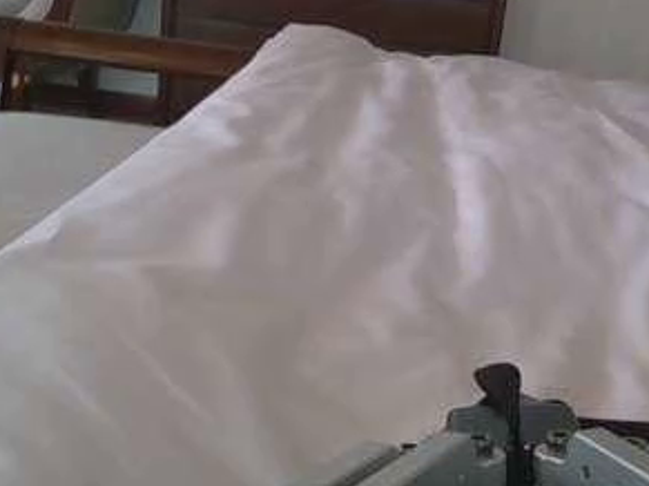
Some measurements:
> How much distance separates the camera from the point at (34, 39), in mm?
Close to 1610 millimetres.
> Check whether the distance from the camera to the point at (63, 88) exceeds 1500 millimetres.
yes
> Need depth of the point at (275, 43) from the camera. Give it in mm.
Looks like 1358 millimetres.
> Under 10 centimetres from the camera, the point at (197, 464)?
no
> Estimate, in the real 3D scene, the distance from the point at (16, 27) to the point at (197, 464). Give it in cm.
146.6 centimetres
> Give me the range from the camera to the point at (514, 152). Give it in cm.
82.3 centimetres or so.
